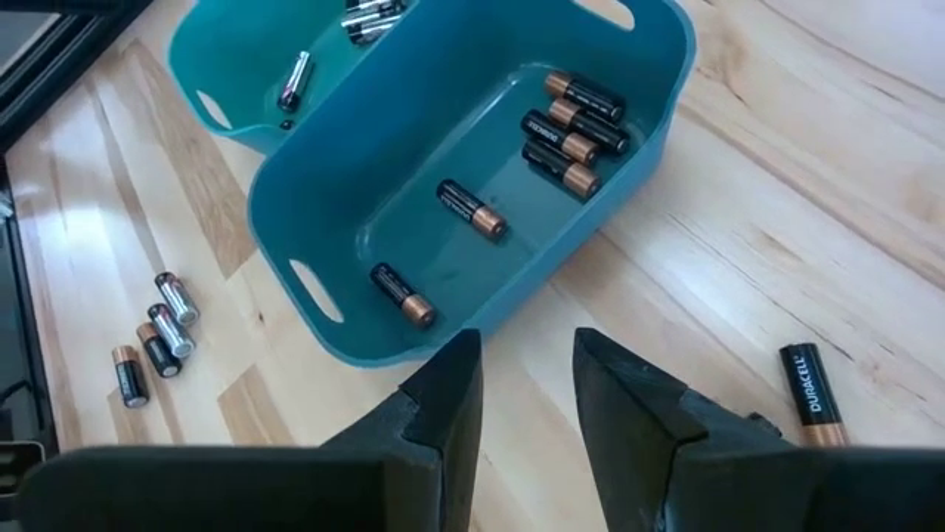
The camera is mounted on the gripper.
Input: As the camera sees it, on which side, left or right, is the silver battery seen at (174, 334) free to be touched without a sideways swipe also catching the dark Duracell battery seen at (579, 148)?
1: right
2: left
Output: 2
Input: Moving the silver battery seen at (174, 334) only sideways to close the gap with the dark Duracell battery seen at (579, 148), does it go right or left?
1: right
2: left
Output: 1
